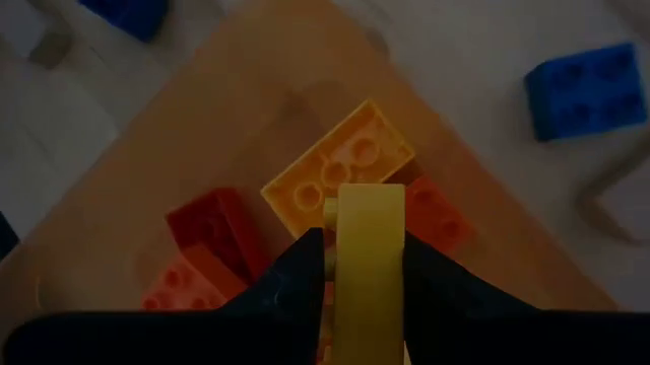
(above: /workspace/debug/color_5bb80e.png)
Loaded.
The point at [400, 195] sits 0.093 m from the camera.
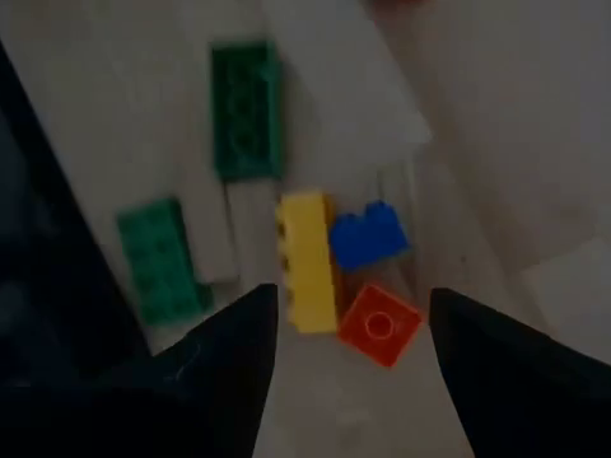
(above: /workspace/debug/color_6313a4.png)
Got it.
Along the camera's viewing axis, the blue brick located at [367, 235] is 0.185 m out.
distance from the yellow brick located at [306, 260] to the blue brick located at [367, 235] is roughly 0.030 m
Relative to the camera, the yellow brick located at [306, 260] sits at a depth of 0.191 m.
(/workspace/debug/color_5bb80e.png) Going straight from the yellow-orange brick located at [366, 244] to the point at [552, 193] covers 0.110 m.
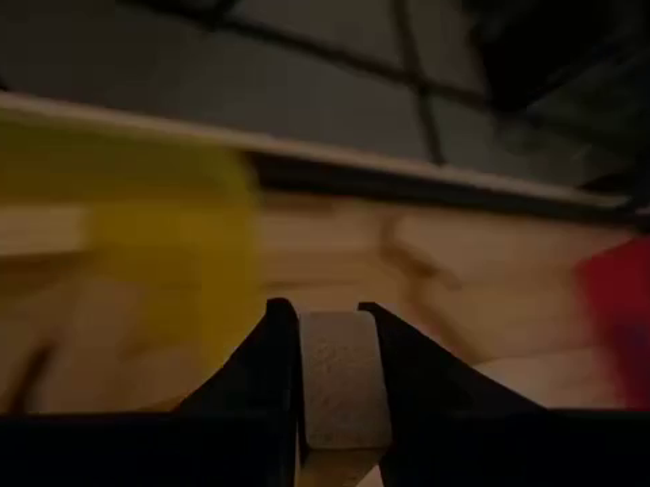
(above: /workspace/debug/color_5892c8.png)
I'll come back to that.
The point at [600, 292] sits 0.465 m from the camera.
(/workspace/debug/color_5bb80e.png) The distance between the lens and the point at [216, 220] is 0.157 m.
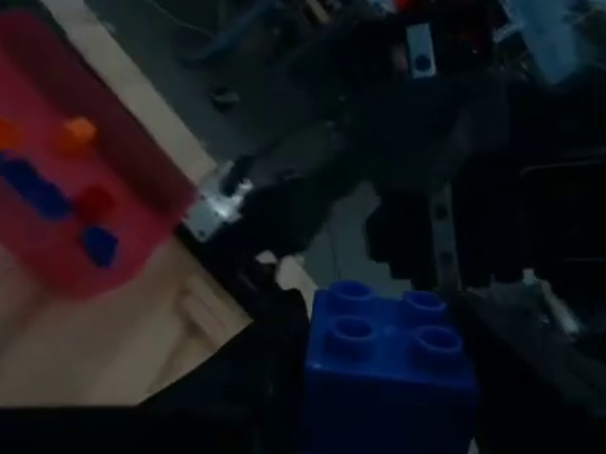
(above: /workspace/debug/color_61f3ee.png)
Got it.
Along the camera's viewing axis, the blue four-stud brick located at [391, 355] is 0.082 m out.
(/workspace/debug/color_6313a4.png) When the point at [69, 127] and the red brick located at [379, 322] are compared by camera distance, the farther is the point at [69, 127].
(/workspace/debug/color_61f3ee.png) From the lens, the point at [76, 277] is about 0.422 m away.
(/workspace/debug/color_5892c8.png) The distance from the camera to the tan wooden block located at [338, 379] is 0.079 m.
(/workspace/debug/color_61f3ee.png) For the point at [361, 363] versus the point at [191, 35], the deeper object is the point at [191, 35].
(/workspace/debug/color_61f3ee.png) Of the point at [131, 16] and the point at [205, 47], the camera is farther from the point at [205, 47].
